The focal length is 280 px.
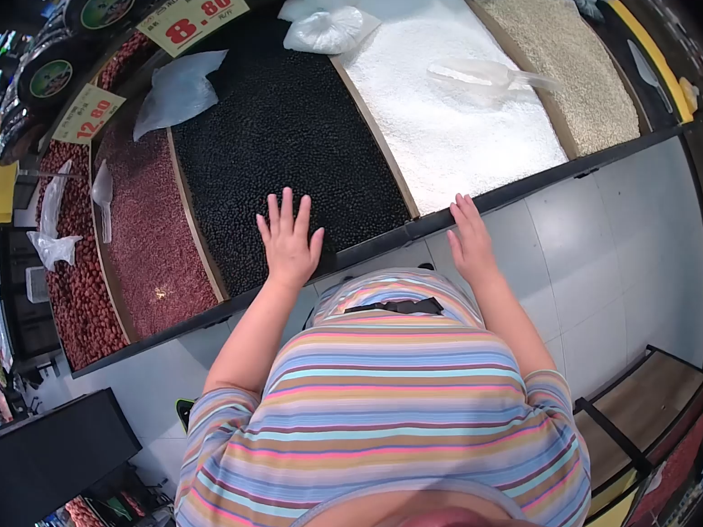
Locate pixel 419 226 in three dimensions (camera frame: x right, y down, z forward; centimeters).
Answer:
(12.1, -6.6, 48.3)

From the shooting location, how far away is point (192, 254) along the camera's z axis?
0.569 meters

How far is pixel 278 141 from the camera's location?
1.532 feet

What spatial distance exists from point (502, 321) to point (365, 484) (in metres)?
0.327

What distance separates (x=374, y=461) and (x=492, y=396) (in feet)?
0.392

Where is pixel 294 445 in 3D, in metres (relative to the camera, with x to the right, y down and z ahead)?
(-0.042, 0.138, 0.177)

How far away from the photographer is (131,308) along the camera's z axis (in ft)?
2.005

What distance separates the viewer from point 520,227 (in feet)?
4.010

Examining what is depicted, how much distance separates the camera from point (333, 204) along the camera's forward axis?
483mm

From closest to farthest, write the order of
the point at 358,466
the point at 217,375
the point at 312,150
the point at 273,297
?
the point at 358,466
the point at 217,375
the point at 273,297
the point at 312,150

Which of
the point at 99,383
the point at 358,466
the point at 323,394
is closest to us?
the point at 358,466

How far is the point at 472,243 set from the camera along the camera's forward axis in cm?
41.1

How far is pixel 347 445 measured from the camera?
0.171 meters

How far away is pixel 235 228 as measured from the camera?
19.97 inches

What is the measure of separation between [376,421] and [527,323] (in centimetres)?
31.6

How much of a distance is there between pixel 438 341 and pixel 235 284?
45.5 centimetres

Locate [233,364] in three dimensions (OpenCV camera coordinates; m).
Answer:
(-0.168, 0.144, 0.356)

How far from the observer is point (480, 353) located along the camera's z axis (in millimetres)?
231

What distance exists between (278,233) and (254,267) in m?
0.139

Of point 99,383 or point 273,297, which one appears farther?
point 99,383

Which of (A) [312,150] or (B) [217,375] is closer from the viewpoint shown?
(B) [217,375]

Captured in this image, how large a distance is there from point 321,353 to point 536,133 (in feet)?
1.934
